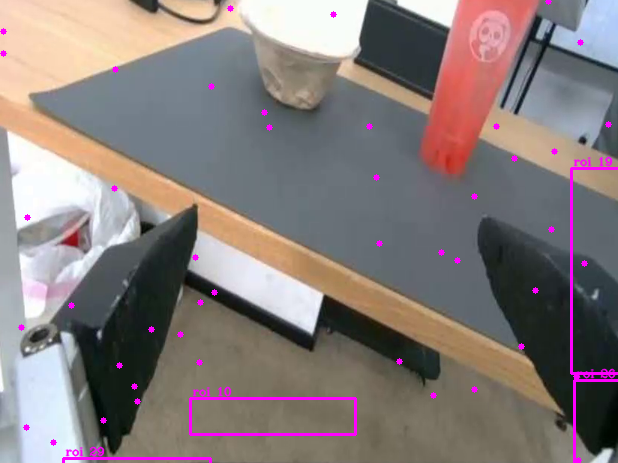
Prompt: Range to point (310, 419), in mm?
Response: 1086 mm

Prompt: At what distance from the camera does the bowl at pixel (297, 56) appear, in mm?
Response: 383 mm

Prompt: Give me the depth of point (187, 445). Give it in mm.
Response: 945 mm

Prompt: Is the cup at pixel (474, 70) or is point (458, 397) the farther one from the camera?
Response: Point (458, 397)

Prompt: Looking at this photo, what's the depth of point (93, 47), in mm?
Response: 418 mm

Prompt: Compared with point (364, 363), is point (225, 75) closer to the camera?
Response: Yes

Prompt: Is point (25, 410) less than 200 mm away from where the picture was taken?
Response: Yes

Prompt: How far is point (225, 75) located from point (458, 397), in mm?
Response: 1200 mm

